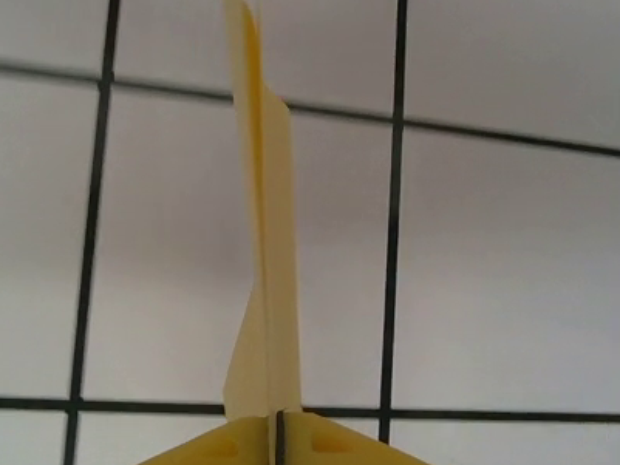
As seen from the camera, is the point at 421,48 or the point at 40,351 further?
the point at 421,48

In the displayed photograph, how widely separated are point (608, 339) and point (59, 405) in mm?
196

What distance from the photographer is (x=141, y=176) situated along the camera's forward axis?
189 millimetres

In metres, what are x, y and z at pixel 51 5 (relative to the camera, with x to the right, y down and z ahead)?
(-0.081, -0.072, 0.185)

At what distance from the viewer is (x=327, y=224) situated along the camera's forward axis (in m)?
0.207

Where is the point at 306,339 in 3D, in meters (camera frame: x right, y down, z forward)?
(-0.001, 0.035, 0.201)

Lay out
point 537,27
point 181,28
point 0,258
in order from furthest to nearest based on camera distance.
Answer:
point 537,27
point 181,28
point 0,258

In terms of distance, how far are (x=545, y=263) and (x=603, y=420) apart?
62mm

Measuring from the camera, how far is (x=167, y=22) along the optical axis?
19.6 cm

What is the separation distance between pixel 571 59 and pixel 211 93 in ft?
0.468

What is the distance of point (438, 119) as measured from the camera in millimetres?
223

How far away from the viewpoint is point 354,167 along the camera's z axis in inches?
8.34

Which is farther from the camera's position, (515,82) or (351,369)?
(515,82)

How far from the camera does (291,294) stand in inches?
7.89

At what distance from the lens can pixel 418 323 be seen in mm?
214

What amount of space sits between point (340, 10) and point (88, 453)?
168 millimetres

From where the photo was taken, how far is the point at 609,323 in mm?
238
